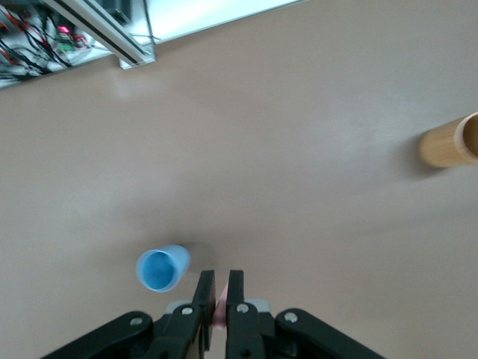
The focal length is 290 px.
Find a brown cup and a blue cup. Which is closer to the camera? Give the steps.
Brown cup: pixel (449, 145), depth ≈ 47.5 cm
Blue cup: pixel (161, 267), depth ≈ 60.3 cm
Comparison: 47.5 < 60.3
Answer: brown cup
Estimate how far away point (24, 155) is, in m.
0.703
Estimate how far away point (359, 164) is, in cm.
58.9
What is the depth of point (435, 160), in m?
0.537
